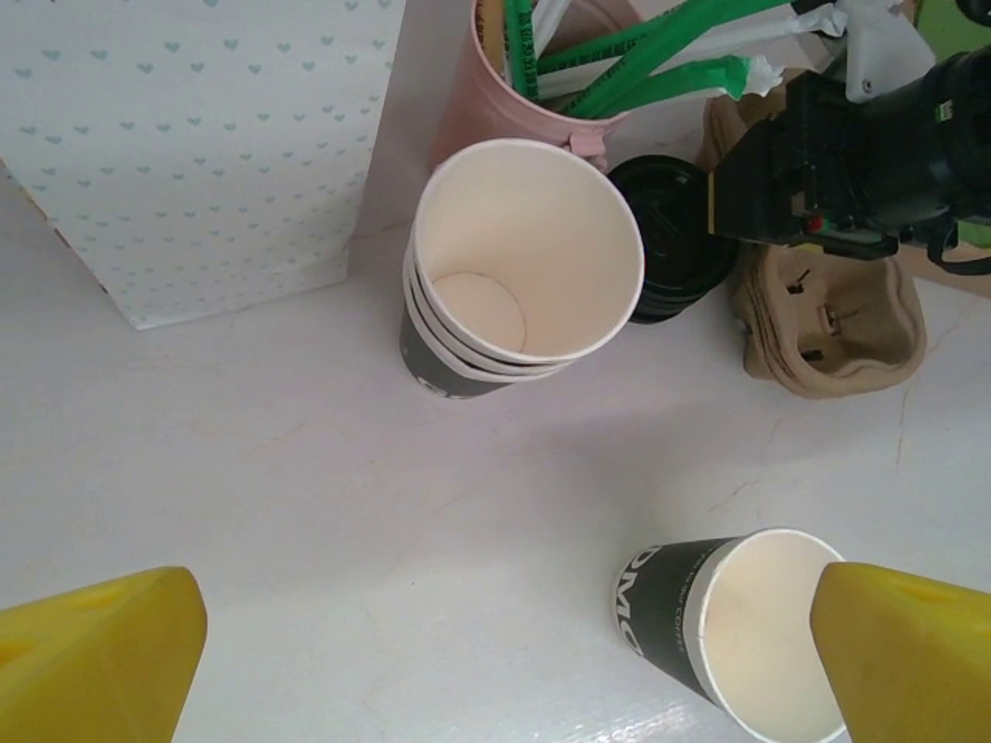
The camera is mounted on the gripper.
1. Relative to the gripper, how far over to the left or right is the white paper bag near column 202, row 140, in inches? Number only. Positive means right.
-3.7
